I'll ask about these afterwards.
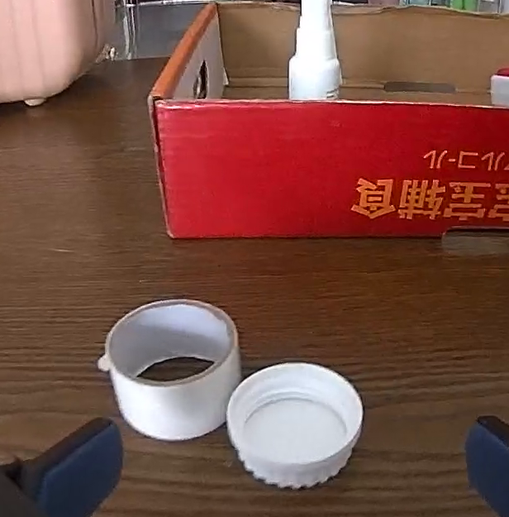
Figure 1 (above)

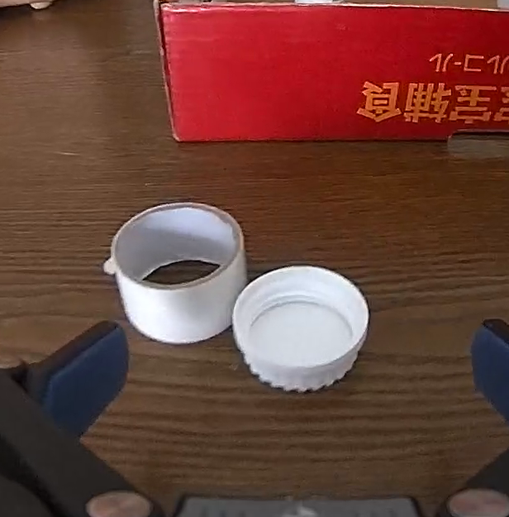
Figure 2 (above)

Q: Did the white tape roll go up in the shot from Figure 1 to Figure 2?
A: yes
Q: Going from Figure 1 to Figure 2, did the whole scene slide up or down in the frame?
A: up
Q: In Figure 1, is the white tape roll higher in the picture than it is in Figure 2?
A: no
